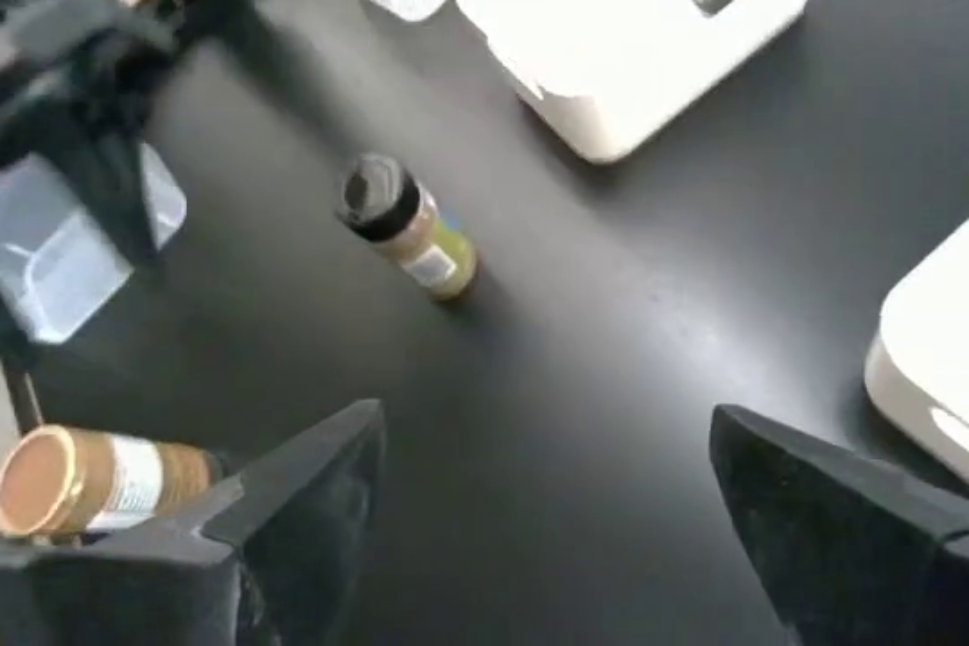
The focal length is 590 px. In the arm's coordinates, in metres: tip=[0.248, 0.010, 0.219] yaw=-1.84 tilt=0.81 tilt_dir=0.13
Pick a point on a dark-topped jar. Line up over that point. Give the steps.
Dark-topped jar: pixel (402, 219)
Spot straight below the gripper: (681, 507)
Gap right in the picture: about -0.118 m
Gap up in the picture: about 0.142 m
Picture right, in the arm's axes = (cos(yaw), sin(yaw)) = (cos(-1.84), sin(-1.84)) = (-0.266, -0.964)
Picture up, in the arm's axes = (-sin(yaw), cos(yaw)) = (0.964, -0.266)
Move = gap right * picture right + gap up * picture up = -0.118 * (-0.266, -0.964) + 0.142 * (0.964, -0.266) = (0.168, 0.076) m
New position = tip + move = (0.248, 0.010) + (0.168, 0.076) = (0.416, 0.086) m
Length of the move = sqrt(0.168^2 + 0.076^2) = 0.184 m
Already lined up (within 0.02 m)? 0.184 >= 0.02, so no
